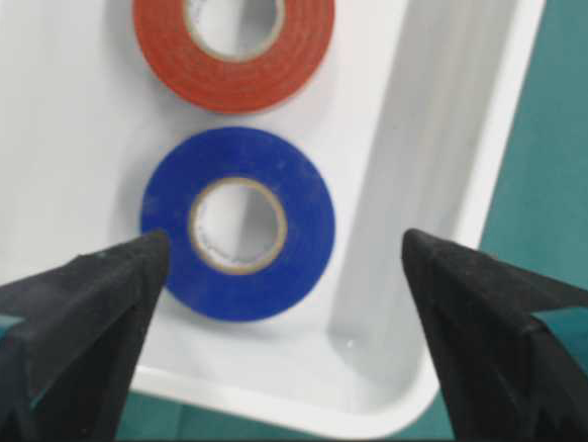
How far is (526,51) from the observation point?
8.46 inches

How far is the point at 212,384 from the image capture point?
0.228 m

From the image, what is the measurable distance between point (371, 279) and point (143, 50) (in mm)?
127

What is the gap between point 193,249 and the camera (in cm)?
24.3

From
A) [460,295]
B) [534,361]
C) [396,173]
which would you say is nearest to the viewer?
[534,361]

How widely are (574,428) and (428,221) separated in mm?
159

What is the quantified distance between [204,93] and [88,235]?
0.080 metres

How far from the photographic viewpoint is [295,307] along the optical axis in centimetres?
26.7

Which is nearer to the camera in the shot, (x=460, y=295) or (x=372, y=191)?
(x=460, y=295)

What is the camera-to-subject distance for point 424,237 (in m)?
0.153

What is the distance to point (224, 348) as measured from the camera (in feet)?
0.844

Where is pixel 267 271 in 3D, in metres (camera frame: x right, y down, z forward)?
(-0.010, 0.019, 0.242)

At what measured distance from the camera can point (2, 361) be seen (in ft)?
0.289

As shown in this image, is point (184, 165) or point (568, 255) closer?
point (184, 165)

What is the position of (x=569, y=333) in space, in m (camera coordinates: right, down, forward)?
(0.040, 0.017, 0.095)

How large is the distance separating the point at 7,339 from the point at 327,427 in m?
0.159

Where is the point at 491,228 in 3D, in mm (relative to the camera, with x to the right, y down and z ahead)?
(80, 3, 263)

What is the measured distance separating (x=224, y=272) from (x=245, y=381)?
41 millimetres

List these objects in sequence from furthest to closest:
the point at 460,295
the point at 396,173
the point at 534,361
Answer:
the point at 396,173
the point at 460,295
the point at 534,361

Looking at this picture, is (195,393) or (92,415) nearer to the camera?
(92,415)

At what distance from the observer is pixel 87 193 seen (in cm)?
26.4

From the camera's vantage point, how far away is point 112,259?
135 millimetres

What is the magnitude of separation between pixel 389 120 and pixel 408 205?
0.115 ft
